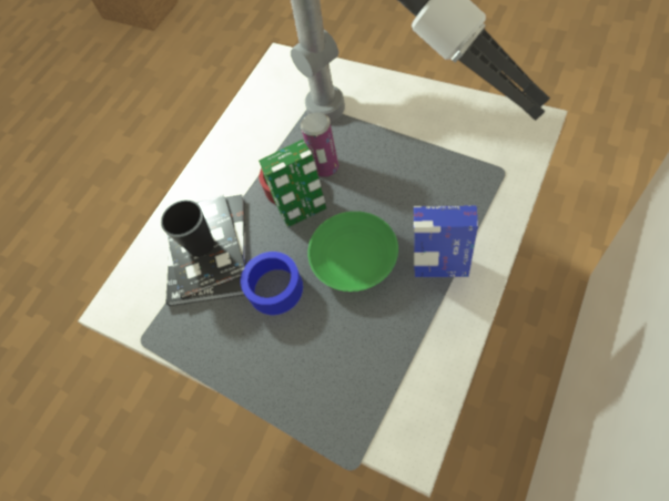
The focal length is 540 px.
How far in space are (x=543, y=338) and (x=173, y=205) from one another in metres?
1.052

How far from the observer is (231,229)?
3.288 feet

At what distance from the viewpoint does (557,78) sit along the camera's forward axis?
189.8cm

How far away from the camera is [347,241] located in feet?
3.228

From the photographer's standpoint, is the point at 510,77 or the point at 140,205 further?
the point at 140,205

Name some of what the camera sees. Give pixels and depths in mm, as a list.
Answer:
- can [321, 143]: 969 mm
- cup [183, 222]: 968 mm
- bowl [353, 251]: 973 mm
- book [216, 261]: 975 mm

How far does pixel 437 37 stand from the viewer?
24.74 inches

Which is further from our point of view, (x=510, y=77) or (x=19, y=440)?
(x=19, y=440)

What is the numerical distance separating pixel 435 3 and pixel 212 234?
57.7 centimetres

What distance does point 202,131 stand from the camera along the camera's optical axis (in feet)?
6.575

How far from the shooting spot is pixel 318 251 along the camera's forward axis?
0.967m

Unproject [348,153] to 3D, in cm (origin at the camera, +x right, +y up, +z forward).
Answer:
(2.9, 19.5, 108.3)

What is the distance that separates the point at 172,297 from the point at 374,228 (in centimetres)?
38.0

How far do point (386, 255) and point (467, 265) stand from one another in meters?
0.142

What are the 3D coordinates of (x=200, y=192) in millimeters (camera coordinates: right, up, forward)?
(-271, 118, 1089)

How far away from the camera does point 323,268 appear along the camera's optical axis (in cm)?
95.3

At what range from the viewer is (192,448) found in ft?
4.807
